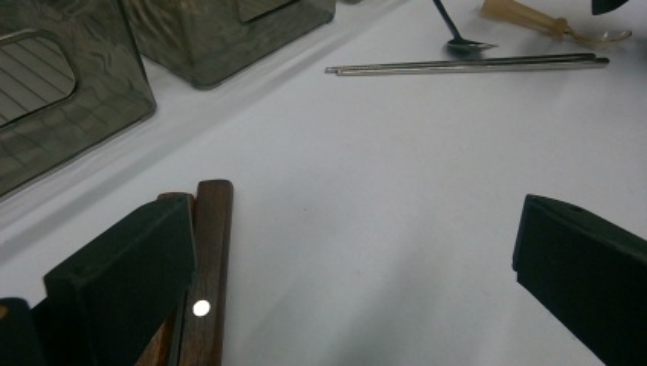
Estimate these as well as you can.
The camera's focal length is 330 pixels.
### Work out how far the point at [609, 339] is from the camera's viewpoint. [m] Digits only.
0.061

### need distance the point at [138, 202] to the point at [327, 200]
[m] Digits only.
0.090

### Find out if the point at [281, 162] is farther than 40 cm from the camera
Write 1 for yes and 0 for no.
0

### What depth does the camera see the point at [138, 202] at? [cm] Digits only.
15.5

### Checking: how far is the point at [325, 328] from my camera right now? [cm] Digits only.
12.8

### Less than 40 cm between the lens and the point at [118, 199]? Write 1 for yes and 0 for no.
1

